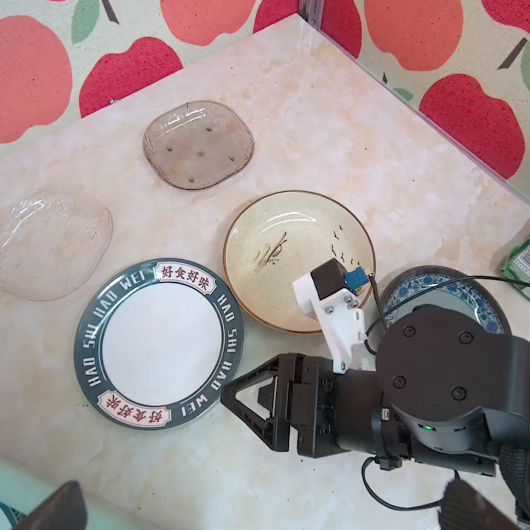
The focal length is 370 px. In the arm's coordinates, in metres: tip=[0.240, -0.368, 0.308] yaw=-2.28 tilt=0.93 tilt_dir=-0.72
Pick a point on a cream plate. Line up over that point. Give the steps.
Cream plate: at (296, 229)
Where the gripper would land: (257, 489)
Error right in the picture ≈ 0.050 m
Error up in the picture ≈ 0.281 m
Picture right, in the arm's axes = (cos(yaw), sin(yaw)) = (cos(-2.28), sin(-2.28)) = (-0.651, -0.759)
Picture up, in the arm's axes = (-sin(yaw), cos(yaw)) = (0.759, -0.651)
Move = error right × picture right + error up × picture up = 0.050 × (-0.651, -0.759) + 0.281 × (0.759, -0.651) = (0.181, -0.221) m
Target = tip + move = (0.240, -0.368) + (0.181, -0.221) = (0.421, -0.589) m
Length of the move = √(0.181² + (-0.221)²) = 0.286 m
Lined up before moving (within 0.02 m)? 0.286 ≥ 0.02, so no
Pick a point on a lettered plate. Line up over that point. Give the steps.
Lettered plate: at (161, 325)
Where the gripper would land: (257, 489)
Error right in the picture ≈ -0.111 m
Error up in the picture ≈ 0.158 m
Picture right, in the arm's axes = (cos(yaw), sin(yaw)) = (cos(-2.28), sin(-2.28)) = (-0.651, -0.759)
Picture up, in the arm's axes = (-sin(yaw), cos(yaw)) = (0.759, -0.651)
Move = error right × picture right + error up × picture up = -0.111 × (-0.651, -0.759) + 0.158 × (0.759, -0.651) = (0.192, -0.019) m
Target = tip + move = (0.240, -0.368) + (0.192, -0.019) = (0.432, -0.387) m
Length of the move = √(0.192² + (-0.019)²) = 0.193 m
Lined up before moving (within 0.02 m)? 0.193 ≥ 0.02, so no
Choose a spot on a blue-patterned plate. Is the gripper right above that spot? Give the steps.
Blue-patterned plate: at (460, 296)
Where the gripper would land: (257, 489)
Error right in the picture ≈ 0.244 m
Error up in the picture ≈ 0.191 m
Picture right, in the arm's axes = (cos(yaw), sin(yaw)) = (cos(-2.28), sin(-2.28)) = (-0.651, -0.759)
Picture up, in the arm's axes = (-sin(yaw), cos(yaw)) = (0.759, -0.651)
Move = error right × picture right + error up × picture up = 0.244 × (-0.651, -0.759) + 0.191 × (0.759, -0.651) = (-0.014, -0.310) m
Target = tip + move = (0.240, -0.368) + (-0.014, -0.310) = (0.226, -0.678) m
Length of the move = √((-0.014)² + (-0.310)²) = 0.310 m
Lined up (within 0.02 m)? 0.310 ≥ 0.02, so no
